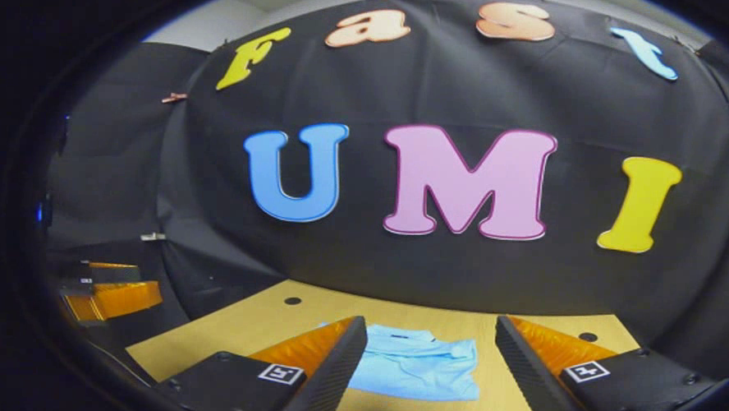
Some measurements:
### Which of the two, the point at (452,274) or the point at (282,178), is further from the camera?
[a] the point at (452,274) [b] the point at (282,178)
[b] the point at (282,178)

### How far is the point at (356,112) from the point at (347,242)?
[a] 72.4 cm [b] 36.1 cm
[b] 36.1 cm

### Can you tell how far the point at (477,284) is from the camera?
[a] 53.0 cm [b] 29.0 cm
[a] 53.0 cm

### Compared to the point at (327,378), how much farther from the lens is the point at (497,52)?
[a] 48.1 cm [b] 28.6 cm
[b] 28.6 cm

